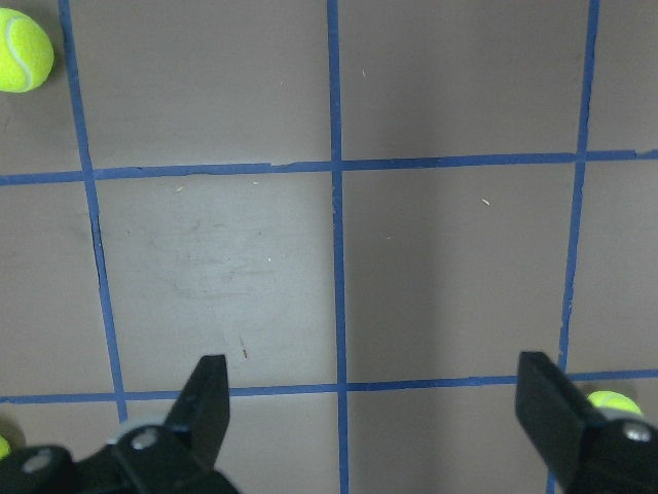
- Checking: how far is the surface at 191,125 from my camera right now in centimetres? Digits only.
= 45.4
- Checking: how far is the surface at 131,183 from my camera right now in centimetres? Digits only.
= 46.6
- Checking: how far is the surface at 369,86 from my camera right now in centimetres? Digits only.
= 45.0
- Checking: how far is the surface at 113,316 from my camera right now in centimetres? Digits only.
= 49.7
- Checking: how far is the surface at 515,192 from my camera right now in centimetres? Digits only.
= 47.7
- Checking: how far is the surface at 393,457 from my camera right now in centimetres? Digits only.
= 54.5
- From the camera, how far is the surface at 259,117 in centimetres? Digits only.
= 45.4
